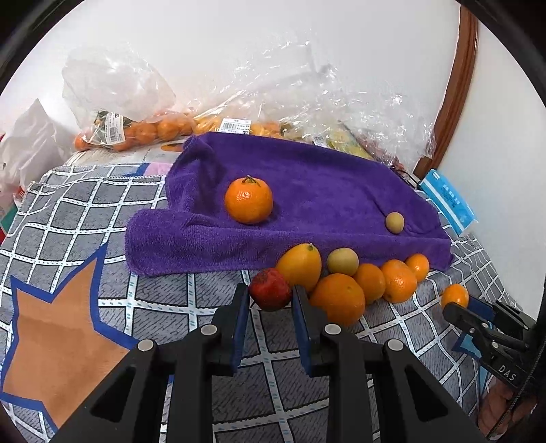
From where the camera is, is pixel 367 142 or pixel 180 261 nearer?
pixel 180 261

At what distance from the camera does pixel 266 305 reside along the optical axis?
0.113 m

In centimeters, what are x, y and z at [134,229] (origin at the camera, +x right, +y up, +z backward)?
(-9.1, 0.5, -12.1)

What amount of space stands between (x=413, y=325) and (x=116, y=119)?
1.471 ft

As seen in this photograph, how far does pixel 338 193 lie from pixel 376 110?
22.3cm

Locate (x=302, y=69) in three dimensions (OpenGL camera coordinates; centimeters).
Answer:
(6.3, 31.6, -29.7)

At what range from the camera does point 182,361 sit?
0.056m

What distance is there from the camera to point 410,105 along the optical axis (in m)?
0.279

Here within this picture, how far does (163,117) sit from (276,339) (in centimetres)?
38.6

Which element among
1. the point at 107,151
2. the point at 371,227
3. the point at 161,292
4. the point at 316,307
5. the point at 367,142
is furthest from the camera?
the point at 367,142

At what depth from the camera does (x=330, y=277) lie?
14.1cm

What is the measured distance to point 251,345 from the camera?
0.385ft

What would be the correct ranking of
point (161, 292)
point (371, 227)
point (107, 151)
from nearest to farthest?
point (161, 292) → point (371, 227) → point (107, 151)

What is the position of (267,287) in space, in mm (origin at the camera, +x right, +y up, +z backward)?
(-1, -27, -111)

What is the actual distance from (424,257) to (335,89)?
372 mm

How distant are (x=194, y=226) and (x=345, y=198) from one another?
0.702 ft

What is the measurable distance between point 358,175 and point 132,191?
0.342m

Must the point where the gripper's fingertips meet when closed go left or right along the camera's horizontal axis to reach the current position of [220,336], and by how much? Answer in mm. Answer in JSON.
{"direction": "left", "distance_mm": 19}

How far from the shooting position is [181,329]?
11.3 centimetres

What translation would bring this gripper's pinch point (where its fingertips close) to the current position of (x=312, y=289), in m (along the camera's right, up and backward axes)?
(0.030, -0.001, -0.009)

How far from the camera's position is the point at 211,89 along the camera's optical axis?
316 millimetres

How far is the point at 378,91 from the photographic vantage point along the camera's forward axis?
1.275 ft

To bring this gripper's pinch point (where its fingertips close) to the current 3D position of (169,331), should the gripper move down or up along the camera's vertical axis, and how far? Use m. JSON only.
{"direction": "down", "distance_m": 0.023}

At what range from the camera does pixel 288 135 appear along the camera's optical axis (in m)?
0.352

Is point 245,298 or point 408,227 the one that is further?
point 408,227

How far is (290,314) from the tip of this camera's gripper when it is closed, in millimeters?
27

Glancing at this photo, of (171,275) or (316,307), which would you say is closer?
(316,307)
